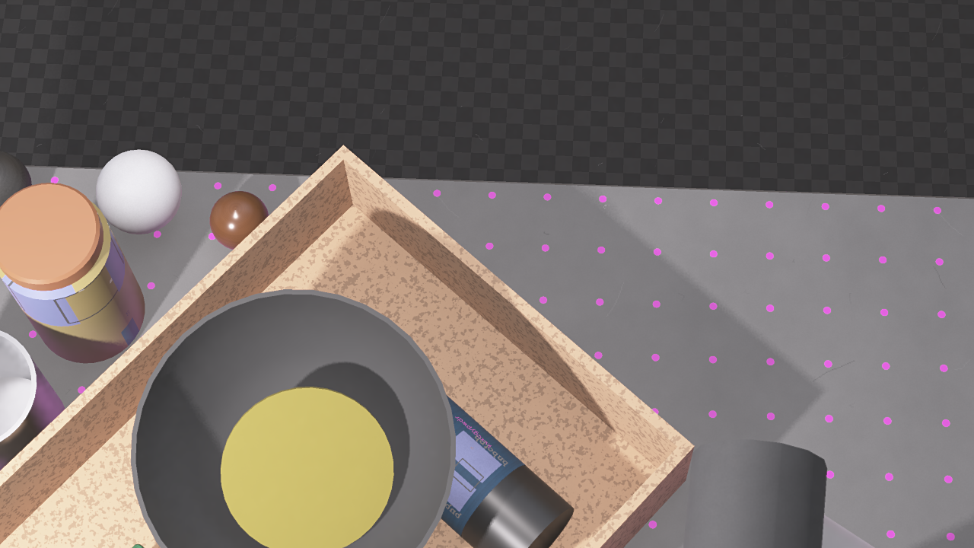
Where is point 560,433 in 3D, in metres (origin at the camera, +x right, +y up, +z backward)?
(0.048, -0.103, -1.285)

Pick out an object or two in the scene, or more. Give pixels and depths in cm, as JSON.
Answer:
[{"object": "coaster", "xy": [307, 469], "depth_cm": 119.8}, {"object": "jar", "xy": [68, 273], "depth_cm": 118.6}]

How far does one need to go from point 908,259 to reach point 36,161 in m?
1.240

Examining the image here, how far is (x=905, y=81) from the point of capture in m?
2.284

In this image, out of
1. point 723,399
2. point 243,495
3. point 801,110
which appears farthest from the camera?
point 801,110

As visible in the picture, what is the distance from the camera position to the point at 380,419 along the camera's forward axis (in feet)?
4.038

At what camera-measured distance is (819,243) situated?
133.4 centimetres

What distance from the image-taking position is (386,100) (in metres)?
2.290

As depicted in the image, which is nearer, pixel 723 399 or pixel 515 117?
pixel 723 399

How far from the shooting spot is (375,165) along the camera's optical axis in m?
2.259

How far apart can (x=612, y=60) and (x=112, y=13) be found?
59.2 centimetres

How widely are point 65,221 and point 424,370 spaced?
0.770 feet

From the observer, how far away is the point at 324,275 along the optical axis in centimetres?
133.0

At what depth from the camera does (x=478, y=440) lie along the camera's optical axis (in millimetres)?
1227

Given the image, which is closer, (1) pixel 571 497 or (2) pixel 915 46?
(1) pixel 571 497

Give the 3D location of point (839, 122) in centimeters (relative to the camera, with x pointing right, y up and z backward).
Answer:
(40.3, 17.2, -226.6)

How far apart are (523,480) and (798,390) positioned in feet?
0.668

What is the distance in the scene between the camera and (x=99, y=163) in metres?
2.268
